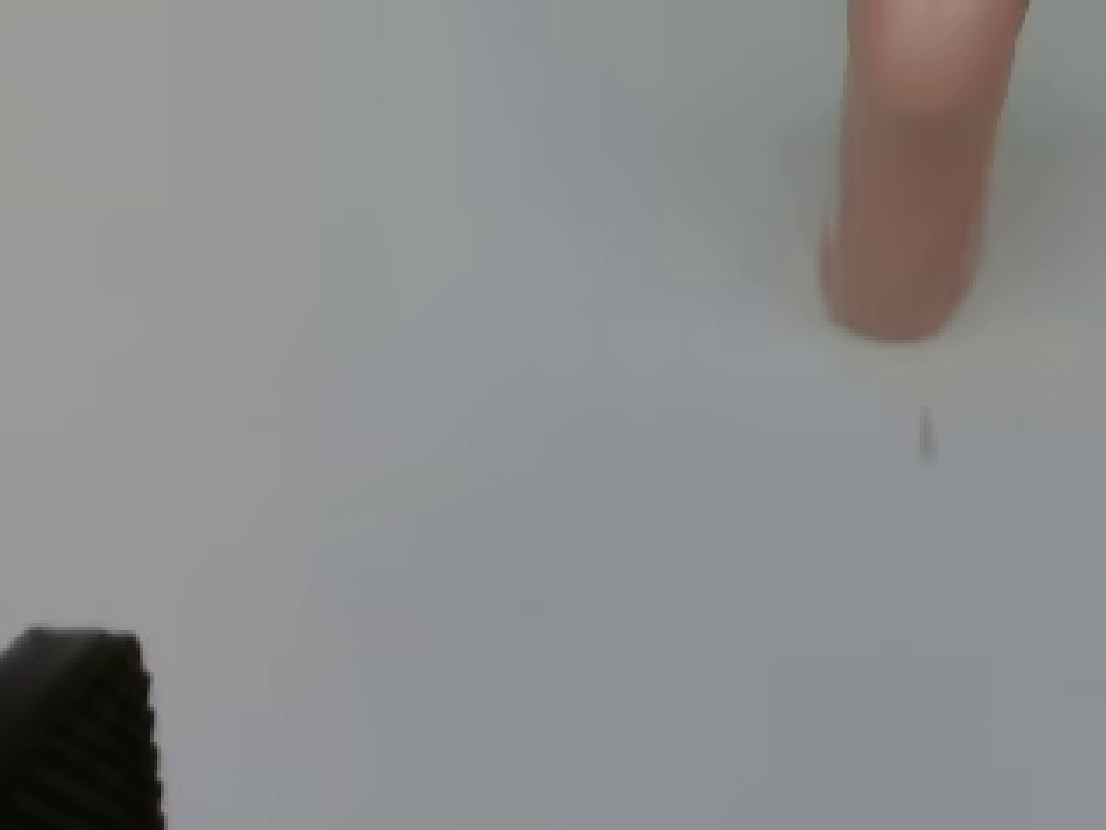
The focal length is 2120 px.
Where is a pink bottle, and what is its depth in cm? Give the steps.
Position in the image: (918, 120)
Endpoints: (849, 45), (1010, 78)
Apparent size = √((1010 − 849)² + (78 − 45)²) = 164 px
Actual size ≈ 2.9 cm
Depth = focal length × actual size ÷ apparent size = 2120 × 2.9 ÷ 164 = 37.5 cm
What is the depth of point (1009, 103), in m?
0.46
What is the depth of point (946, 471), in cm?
40.8
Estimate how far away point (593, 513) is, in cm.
39.8
